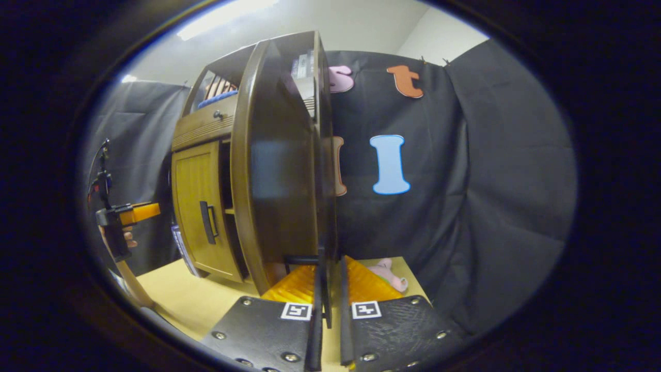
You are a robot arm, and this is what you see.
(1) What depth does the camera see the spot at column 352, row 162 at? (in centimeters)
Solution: 72.4 centimeters.
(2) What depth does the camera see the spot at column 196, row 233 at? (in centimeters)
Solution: 41.0 centimeters.
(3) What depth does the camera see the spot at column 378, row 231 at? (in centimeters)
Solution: 74.1 centimeters.
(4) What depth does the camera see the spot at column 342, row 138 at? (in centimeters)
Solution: 71.9 centimeters.
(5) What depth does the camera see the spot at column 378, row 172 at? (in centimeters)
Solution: 71.7 centimeters.
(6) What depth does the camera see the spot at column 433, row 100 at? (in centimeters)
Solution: 65.4 centimeters.
